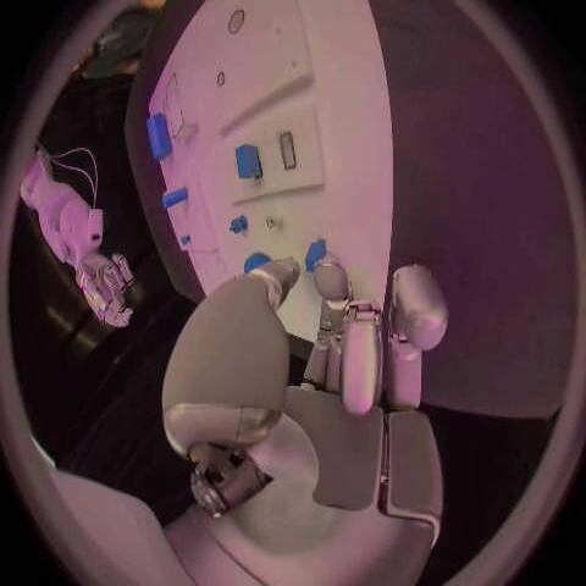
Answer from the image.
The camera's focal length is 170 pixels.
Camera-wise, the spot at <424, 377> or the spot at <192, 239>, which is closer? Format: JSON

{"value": "spot at <424, 377>"}

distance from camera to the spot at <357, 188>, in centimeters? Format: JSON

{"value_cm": 11.0}

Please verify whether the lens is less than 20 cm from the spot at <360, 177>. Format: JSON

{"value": true}

